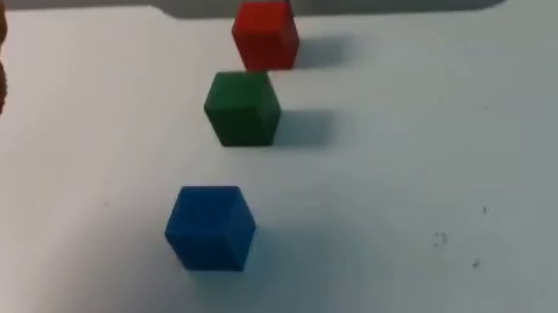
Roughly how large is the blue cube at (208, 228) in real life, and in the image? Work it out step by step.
Actual span ≈ 7.5 cm
Endpoints: (166, 228), (255, 228)
Span in pixels = 255 − 166 = 89 px
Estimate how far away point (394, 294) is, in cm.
54.1
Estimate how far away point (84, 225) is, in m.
0.637
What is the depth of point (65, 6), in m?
0.932
